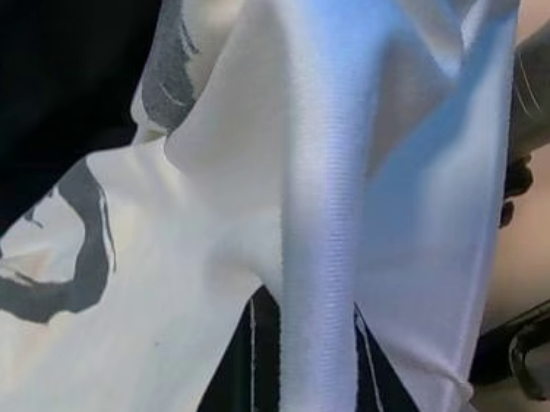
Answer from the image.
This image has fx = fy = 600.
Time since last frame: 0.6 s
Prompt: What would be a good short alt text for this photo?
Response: White fabric with grey print, seen up close

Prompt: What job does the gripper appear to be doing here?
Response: Handling a piece of white fabric, possibly a garment

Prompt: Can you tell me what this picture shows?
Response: A close-up of white fabric with a grey printed design, draped in front of the camera, with black gripper fingers at the bottom and dark objects at the right edge.

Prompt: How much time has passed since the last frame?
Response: 0.6 s

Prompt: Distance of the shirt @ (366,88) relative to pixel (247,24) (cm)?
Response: Roughly 3.5 cm in a straight line.

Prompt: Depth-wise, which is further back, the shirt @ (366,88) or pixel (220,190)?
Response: Pixel (220,190), it's more distant.

